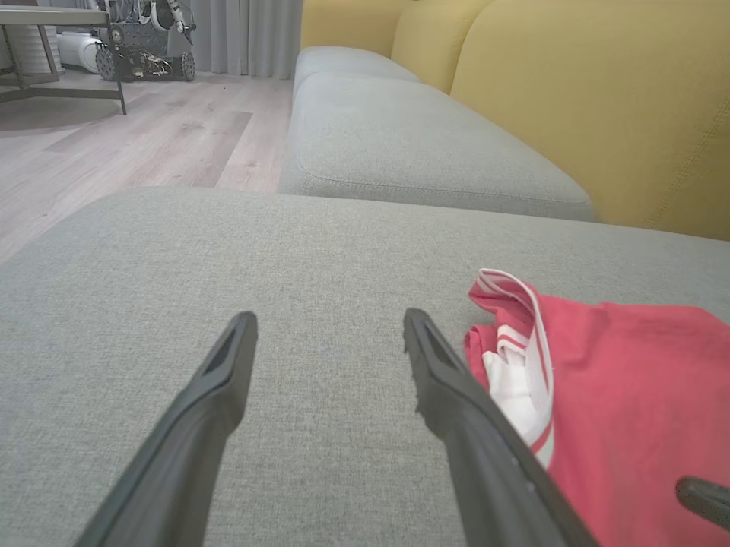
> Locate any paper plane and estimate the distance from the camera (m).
not in the image
